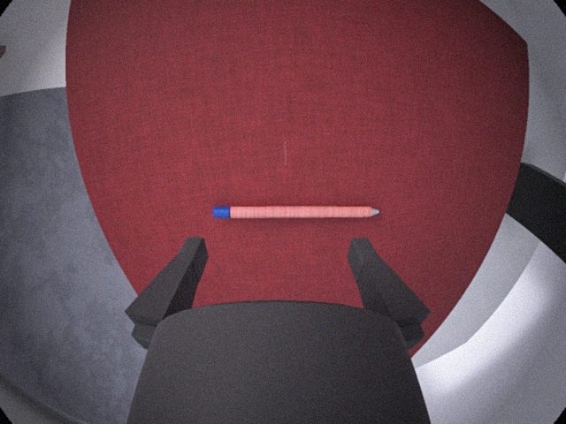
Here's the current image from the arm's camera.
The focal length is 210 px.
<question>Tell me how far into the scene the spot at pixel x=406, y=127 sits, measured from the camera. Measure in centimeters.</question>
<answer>13.9 centimeters</answer>
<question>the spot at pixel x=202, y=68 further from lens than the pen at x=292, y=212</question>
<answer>no</answer>
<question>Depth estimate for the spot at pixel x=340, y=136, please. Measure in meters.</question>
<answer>0.140 meters</answer>
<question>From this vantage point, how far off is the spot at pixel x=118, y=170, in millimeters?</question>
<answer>135 millimeters</answer>
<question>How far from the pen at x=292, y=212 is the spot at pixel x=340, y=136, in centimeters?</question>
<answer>6.5 centimeters</answer>
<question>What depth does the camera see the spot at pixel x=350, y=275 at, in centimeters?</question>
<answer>20.8 centimeters</answer>
